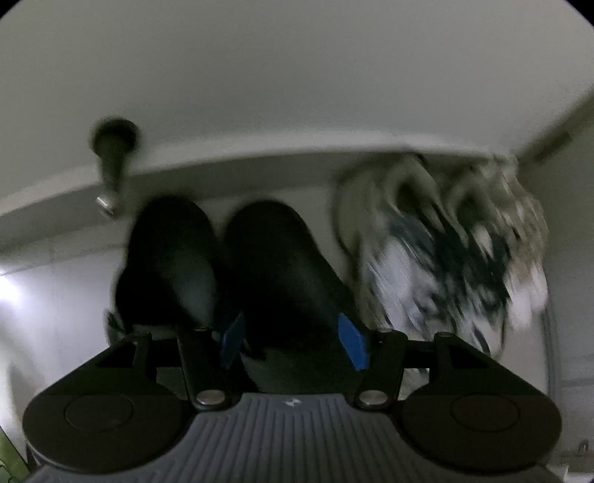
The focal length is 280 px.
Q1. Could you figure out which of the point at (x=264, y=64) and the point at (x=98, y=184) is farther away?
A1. The point at (x=98, y=184).

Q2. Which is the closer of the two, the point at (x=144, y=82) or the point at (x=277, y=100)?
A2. The point at (x=144, y=82).

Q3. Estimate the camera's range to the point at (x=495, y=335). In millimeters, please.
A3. About 262 millimeters.

